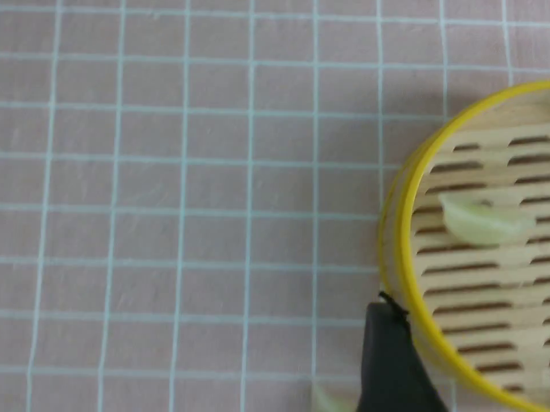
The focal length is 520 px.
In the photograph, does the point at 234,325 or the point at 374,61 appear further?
the point at 374,61

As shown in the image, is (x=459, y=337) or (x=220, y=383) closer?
(x=459, y=337)

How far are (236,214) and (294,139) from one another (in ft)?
0.22

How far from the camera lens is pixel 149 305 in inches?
13.98

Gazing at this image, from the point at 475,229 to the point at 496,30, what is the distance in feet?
0.53

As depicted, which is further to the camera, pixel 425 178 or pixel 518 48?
pixel 518 48

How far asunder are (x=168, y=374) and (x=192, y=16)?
0.838 ft

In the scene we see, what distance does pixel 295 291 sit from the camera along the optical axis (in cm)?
35.6

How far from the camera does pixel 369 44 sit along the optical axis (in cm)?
38.0

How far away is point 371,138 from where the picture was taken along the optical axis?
14.58 inches

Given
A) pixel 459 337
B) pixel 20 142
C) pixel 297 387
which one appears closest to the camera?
pixel 459 337

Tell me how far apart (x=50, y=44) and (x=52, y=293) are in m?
0.18

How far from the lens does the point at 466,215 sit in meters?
0.32

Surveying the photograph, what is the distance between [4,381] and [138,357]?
9.0 centimetres

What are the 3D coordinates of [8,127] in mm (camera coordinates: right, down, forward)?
(-189, -56, 372)

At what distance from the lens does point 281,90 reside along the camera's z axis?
37.5cm

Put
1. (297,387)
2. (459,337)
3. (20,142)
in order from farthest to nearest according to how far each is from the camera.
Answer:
(20,142) > (297,387) > (459,337)

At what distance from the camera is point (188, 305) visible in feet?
1.17

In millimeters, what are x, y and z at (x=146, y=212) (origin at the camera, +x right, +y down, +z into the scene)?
(-90, 5, 364)

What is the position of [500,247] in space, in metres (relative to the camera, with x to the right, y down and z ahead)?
(0.144, 0.027, 0.331)

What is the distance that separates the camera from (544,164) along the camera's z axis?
1.110 ft

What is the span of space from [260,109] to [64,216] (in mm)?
156

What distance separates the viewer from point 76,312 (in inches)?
13.96
